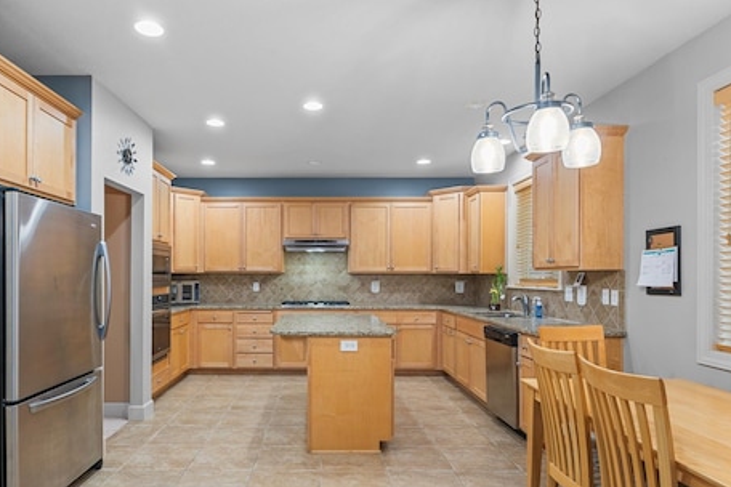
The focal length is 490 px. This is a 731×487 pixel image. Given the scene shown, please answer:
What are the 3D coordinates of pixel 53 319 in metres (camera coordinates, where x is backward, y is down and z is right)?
(-2.48, 0.42, -1.72)

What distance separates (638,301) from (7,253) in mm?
3966

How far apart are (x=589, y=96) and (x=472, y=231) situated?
2537 mm

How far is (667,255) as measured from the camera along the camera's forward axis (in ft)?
11.0

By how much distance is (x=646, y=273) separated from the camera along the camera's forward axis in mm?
3528

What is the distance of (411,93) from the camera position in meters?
4.01

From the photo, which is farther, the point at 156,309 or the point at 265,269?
the point at 265,269

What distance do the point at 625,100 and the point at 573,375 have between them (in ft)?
8.88

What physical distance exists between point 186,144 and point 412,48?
9.94 ft

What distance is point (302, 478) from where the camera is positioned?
10.1 ft

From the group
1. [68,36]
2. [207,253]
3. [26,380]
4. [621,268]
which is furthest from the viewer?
[207,253]

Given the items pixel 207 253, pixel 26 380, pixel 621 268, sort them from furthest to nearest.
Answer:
pixel 207 253, pixel 621 268, pixel 26 380

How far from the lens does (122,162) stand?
152 inches

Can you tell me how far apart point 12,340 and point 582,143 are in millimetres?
2821

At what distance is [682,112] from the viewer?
11.1 ft

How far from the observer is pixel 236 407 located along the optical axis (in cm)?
472

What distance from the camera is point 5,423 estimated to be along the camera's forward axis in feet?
7.03

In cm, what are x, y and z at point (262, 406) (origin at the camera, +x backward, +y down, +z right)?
(-481, 168, -107)

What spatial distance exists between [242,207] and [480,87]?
382 cm

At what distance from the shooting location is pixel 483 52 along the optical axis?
332 centimetres

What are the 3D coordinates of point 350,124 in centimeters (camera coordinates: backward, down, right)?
(-473, -112, -17)

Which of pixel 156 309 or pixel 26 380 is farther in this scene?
pixel 156 309

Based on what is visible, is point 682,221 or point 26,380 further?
point 682,221
